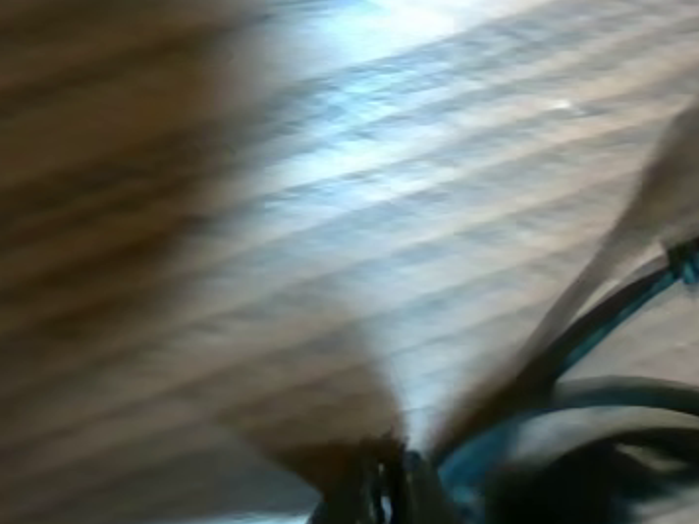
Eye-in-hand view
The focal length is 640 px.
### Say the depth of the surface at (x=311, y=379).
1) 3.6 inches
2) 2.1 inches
1

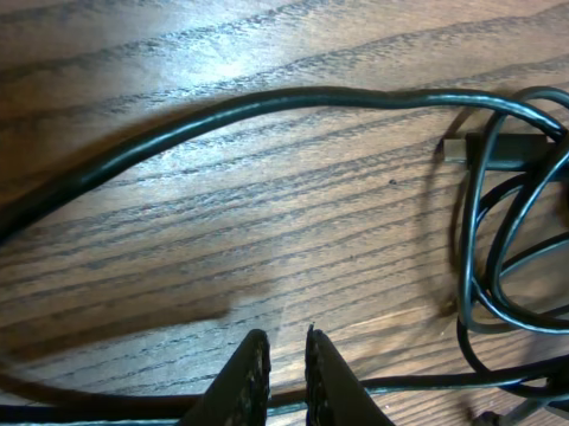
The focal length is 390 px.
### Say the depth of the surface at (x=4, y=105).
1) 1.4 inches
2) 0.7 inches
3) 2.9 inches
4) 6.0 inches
3

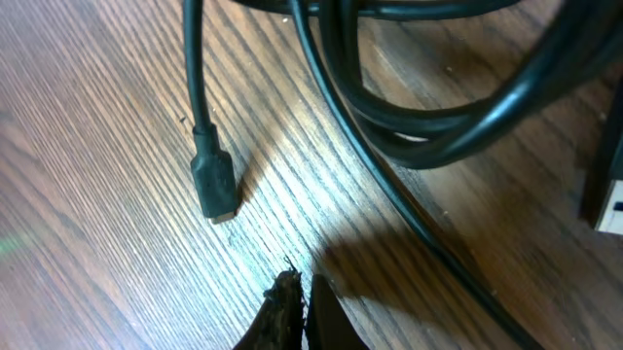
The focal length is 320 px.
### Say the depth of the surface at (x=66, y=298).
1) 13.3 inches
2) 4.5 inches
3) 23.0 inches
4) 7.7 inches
4

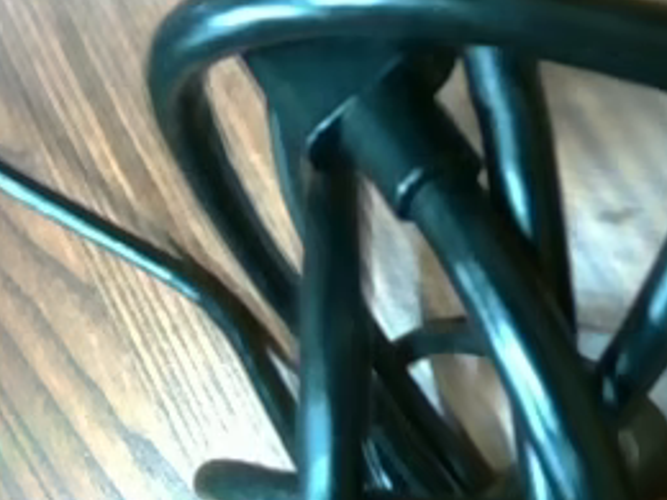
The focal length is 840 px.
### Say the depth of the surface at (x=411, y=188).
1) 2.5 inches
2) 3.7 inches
1

